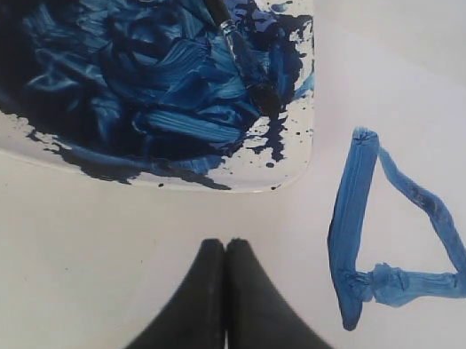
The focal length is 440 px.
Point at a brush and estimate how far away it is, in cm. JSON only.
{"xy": [221, 14], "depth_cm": 32.4}
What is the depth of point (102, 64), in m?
0.292
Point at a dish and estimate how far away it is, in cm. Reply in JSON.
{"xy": [292, 145], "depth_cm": 28.6}
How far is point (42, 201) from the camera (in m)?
0.249
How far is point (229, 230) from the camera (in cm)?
27.0
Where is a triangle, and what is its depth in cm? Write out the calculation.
Pixel: (350, 219)
Edge pixels: (375, 132), (411, 301)
Size in the image = √((411 - 375)² + (301 - 132)²) = 173 px
Physical size ≈ 12.2 cm
Depth = focal length · physical size / size in the image = 440 · 12.2 / 173 = 31.0 cm
